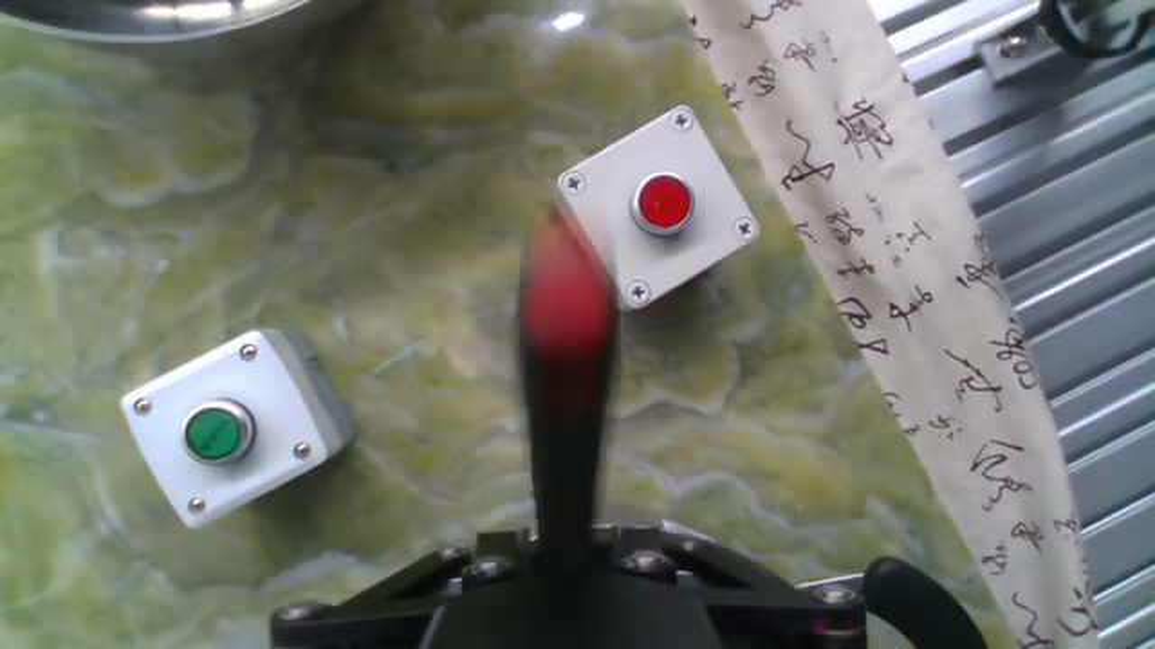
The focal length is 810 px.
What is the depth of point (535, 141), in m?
0.46
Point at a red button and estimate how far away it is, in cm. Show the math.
Pixel: (663, 206)
Opposite edges: (664, 175), (664, 233)
Span in the image = 233 - 175 = 58 px
Real span ≈ 2.6 cm
Depth = focal length * real span / span in the image = 810 * 2.6 / 58 = 36.3 cm
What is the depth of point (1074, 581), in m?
0.46
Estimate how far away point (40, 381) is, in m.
0.44
